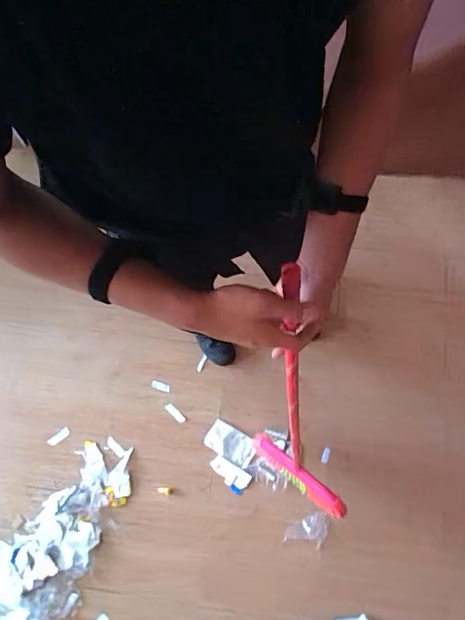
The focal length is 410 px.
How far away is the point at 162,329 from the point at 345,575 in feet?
3.287

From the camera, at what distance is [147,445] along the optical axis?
1.430 meters

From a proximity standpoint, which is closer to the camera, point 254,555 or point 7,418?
point 254,555

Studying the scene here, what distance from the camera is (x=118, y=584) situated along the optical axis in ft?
4.337

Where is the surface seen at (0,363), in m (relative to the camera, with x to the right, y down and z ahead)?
(-0.893, 0.205, 1.583)

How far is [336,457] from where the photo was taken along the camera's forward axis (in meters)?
1.388

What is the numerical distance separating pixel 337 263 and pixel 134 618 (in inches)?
53.22

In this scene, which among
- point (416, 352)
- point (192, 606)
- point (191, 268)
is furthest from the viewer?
point (416, 352)

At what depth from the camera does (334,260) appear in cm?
55.5

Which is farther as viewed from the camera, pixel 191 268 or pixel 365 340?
pixel 365 340

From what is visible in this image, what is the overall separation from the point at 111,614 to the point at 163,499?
0.369 metres

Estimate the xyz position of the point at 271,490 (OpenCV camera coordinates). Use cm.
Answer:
(13.1, 59.9, 136.9)

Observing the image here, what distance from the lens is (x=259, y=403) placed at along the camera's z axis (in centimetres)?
143.3

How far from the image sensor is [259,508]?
136.0 cm

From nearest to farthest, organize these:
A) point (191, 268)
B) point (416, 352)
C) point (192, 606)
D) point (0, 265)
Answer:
point (191, 268) < point (192, 606) < point (416, 352) < point (0, 265)

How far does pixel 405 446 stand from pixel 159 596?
94.2cm

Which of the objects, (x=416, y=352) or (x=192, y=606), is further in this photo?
(x=416, y=352)

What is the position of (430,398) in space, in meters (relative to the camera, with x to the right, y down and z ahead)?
(0.689, 0.309, 1.433)

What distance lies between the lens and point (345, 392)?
1.447 metres

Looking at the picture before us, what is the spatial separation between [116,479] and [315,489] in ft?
2.203

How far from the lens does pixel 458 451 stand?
53.95 inches

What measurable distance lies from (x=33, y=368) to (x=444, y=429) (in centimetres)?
152.5

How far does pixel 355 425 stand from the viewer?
56.13 inches
